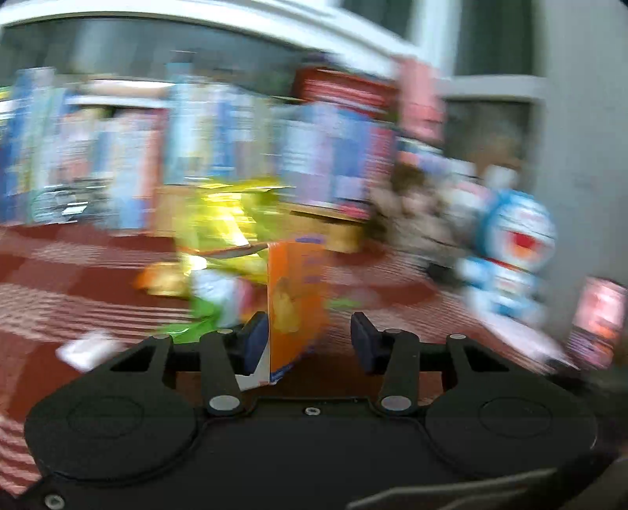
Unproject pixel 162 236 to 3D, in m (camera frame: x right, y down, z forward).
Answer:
(-0.253, -0.019, 0.448)

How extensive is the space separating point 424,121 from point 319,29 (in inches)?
14.69

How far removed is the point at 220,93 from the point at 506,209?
0.576m

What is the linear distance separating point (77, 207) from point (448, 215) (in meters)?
0.751

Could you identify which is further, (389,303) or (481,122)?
(481,122)

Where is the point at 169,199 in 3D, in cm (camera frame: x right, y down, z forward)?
(-25.4, -8.7, 47.5)

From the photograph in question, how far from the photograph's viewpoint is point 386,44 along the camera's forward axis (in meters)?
0.689

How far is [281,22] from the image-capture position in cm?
58.7

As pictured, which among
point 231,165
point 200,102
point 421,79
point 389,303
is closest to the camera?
point 389,303

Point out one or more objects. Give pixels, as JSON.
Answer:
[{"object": "orange carton", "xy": [296, 298]}]

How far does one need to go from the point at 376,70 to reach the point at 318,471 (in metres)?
0.898

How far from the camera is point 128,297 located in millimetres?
257

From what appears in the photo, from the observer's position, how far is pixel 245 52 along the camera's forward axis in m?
0.665

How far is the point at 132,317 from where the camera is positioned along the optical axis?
230mm

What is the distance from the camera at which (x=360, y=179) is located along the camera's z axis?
0.661 metres

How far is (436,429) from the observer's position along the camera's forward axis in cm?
4.8

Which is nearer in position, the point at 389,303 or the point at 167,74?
the point at 389,303

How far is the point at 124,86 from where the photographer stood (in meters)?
0.401
